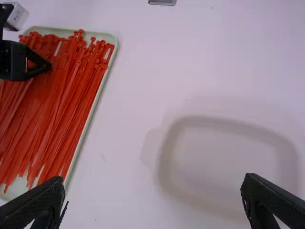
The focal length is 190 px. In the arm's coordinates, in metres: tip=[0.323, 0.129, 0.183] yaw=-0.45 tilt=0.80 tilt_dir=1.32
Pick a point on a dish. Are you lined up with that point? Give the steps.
Dish: at (224, 162)
Spot straight below the gripper: (182, 181)
Offset right in the picture ≈ 0.066 m
Offset up in the picture ≈ 0.026 m
Picture right, in the arm's axes = (cos(yaw), sin(yaw)) = (cos(-0.45), sin(-0.45)) = (0.900, -0.435)
Picture up, in the arm's axes = (-sin(yaw), cos(yaw)) = (0.435, 0.900)
Move = offset right × picture right + offset up × picture up = 0.066 × (0.900, -0.435) + 0.026 × (0.435, 0.900) = (0.071, -0.005) m
Goal = tip + move = (0.323, 0.129) + (0.071, -0.005) = (0.394, 0.124) m
Length of the move = √(0.071² + (-0.005)²) = 0.071 m
Lined up (within 0.02 m)? 0.071 ≥ 0.02, so no
